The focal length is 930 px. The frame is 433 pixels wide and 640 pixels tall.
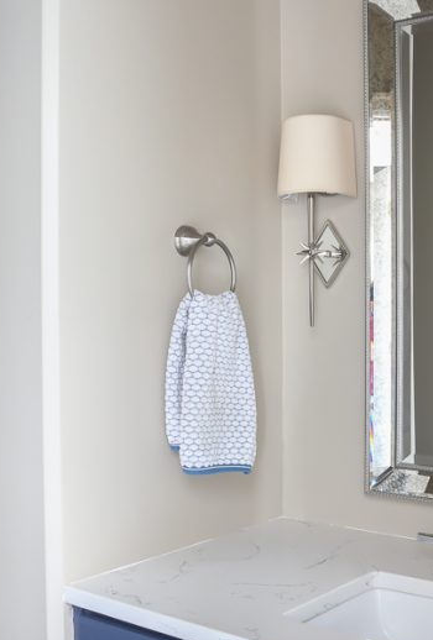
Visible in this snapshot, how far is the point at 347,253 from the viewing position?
6.65ft

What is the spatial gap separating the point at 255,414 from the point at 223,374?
0.13m

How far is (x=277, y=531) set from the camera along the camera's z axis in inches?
79.9

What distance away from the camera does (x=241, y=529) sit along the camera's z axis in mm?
2036

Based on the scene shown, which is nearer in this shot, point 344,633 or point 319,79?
point 344,633

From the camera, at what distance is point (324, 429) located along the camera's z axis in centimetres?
207

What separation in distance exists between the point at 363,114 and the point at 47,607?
118cm

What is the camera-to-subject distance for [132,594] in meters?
1.59

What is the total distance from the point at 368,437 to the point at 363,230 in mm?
443

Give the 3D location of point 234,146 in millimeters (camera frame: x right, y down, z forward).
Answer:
(39, -371, 2015)

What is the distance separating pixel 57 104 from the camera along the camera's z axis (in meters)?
1.62

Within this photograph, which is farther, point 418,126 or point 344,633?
point 418,126

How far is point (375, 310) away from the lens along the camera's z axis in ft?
6.44

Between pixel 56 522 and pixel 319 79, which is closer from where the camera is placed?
pixel 56 522

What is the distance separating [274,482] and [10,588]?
26.2 inches

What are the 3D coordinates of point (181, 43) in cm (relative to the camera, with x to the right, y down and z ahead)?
(-7, -55, 188)

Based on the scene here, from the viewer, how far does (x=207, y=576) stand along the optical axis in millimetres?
1698

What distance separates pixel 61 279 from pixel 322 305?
0.68 metres

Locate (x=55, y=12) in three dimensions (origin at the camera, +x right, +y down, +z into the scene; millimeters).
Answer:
(-277, -527, 1631)

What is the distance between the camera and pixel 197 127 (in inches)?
75.4

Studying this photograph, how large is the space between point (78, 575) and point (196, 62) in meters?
1.03
